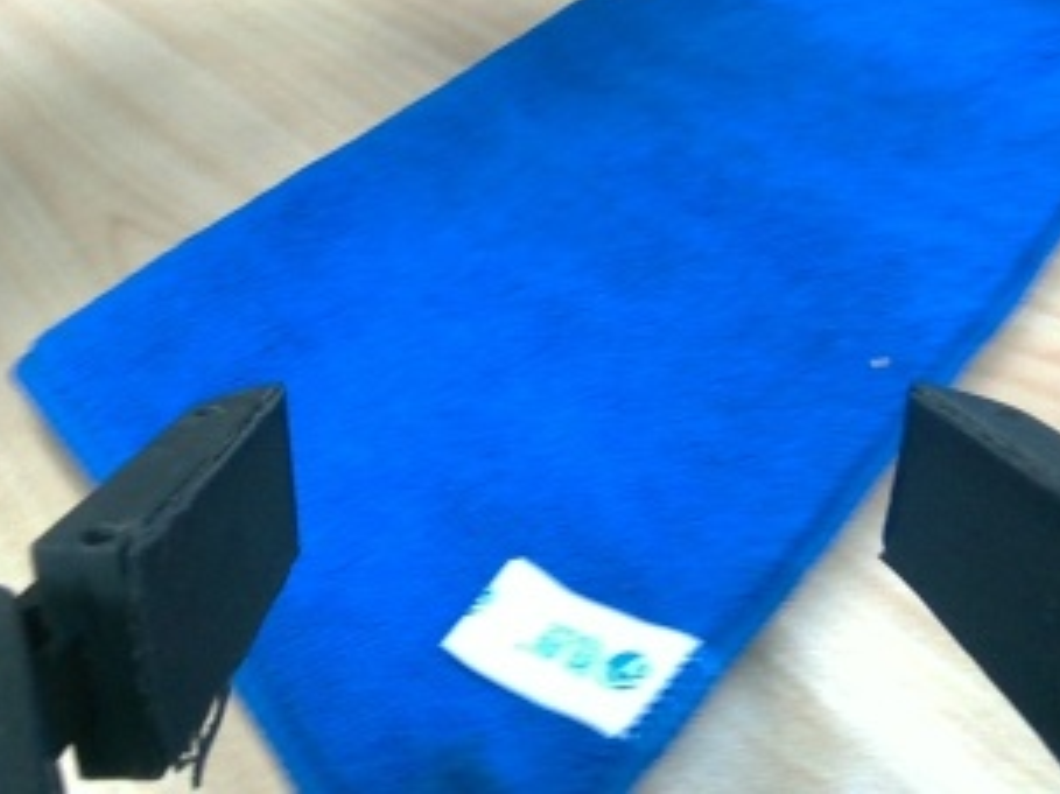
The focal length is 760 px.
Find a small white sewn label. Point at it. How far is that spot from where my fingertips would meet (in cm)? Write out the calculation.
Where the fingertips would meet: at (586, 418), depth ≈ 11.2 cm
Small white sewn label: at (557, 645), depth ≈ 13.2 cm
Ahead = object depth − fingertip depth = 13.2 − 11.2 = 2.0 cm
Right of the fingertips ≈ -0.3 cm
Down from the fingertips ≈ 4.1 cm
Distance = √(ahead² + right² + down²) = √(2.0² + (-0.3)² + 4.1²) = 4.6 cm
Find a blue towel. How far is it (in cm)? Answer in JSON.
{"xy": [596, 299], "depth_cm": 17.5}
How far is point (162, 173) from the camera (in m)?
0.22
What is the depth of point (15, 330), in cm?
19.0
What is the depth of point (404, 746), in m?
0.12
